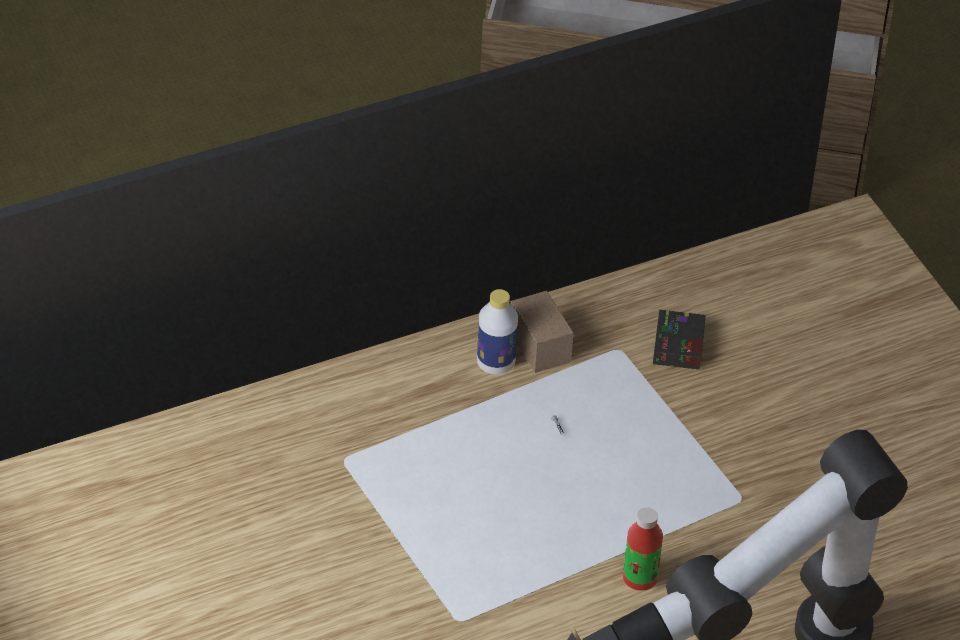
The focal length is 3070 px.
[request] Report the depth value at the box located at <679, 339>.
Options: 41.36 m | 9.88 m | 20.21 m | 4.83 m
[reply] 4.83 m
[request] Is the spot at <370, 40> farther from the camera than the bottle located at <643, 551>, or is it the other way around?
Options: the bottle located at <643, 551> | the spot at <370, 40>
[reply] the spot at <370, 40>
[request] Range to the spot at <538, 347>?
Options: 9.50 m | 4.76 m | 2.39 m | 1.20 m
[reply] 4.76 m
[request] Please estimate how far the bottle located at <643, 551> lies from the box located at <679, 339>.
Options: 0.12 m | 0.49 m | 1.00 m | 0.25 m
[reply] 0.49 m
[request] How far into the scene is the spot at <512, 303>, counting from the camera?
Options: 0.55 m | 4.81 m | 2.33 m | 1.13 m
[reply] 4.81 m
